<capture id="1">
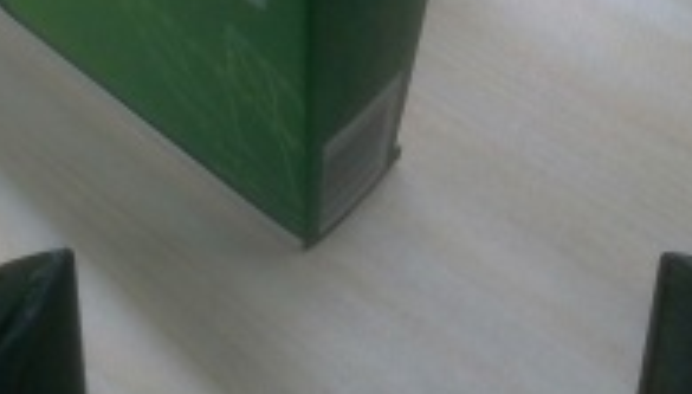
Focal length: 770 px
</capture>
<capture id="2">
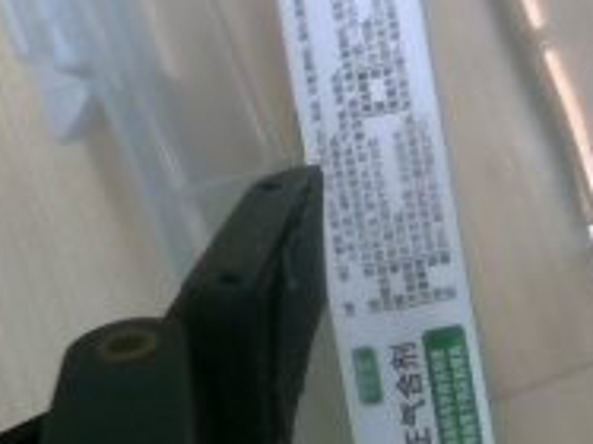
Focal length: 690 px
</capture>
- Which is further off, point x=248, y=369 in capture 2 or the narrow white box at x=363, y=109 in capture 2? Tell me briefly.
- the narrow white box at x=363, y=109 in capture 2
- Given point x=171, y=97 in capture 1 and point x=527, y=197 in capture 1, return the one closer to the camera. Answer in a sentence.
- I'd say point x=171, y=97 in capture 1.
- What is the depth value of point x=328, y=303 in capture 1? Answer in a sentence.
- I'd say 5.7 inches.
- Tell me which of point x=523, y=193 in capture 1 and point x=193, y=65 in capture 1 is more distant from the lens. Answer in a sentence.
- Point x=523, y=193 in capture 1 is the more distant one.
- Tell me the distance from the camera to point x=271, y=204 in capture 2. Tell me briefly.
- 3.6 inches.
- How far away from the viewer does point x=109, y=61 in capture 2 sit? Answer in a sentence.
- I'd say 5.4 inches.
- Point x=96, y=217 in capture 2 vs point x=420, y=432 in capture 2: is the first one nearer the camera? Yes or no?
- No
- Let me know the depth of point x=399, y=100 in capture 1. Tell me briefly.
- Estimated at 5.2 inches.
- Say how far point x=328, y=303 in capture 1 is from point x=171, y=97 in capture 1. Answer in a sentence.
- The distance is about 1.9 inches.
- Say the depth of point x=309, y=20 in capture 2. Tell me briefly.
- Roughly 5.2 inches.
